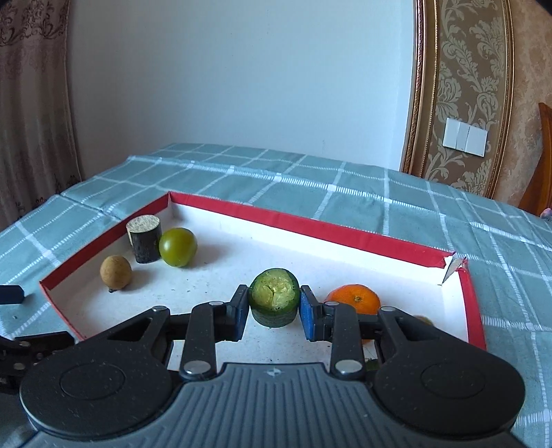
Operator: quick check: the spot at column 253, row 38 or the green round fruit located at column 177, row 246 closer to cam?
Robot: the green round fruit located at column 177, row 246
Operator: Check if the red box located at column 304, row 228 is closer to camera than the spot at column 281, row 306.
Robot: no
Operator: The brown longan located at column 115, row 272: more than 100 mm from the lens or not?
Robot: yes
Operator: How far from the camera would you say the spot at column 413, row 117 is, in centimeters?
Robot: 57.3 cm
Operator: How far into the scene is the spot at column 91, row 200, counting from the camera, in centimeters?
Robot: 34.1 cm
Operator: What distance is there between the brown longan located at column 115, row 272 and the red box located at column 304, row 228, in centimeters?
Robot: 17.0 cm
